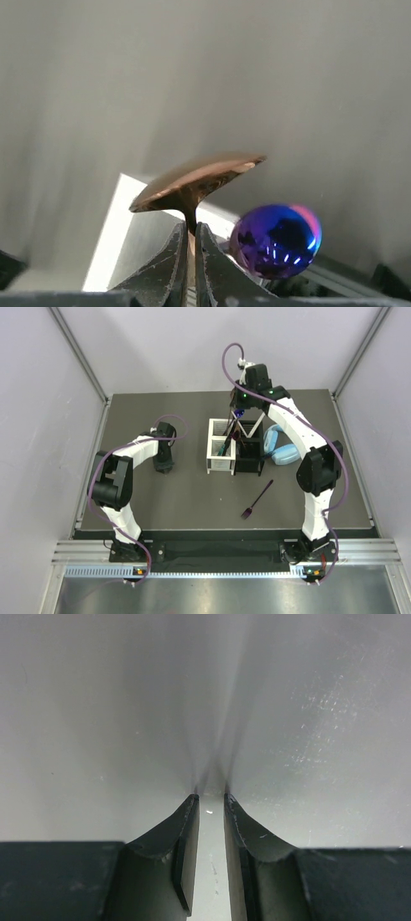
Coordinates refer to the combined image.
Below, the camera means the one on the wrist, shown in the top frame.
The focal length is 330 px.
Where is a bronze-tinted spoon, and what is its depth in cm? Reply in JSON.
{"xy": [197, 177], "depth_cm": 12.3}
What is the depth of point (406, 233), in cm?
29.7
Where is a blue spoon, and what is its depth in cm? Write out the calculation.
Location: (277, 241)
Opposite edges: (274, 204), (274, 279)
Span in pixels = 279 - 204 = 75 px
Actual span ≈ 3.9 cm
Depth = focal length · actual span / span in pixels = 330 · 3.9 / 75 = 17.2 cm
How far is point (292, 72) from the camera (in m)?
0.327
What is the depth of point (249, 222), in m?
0.179
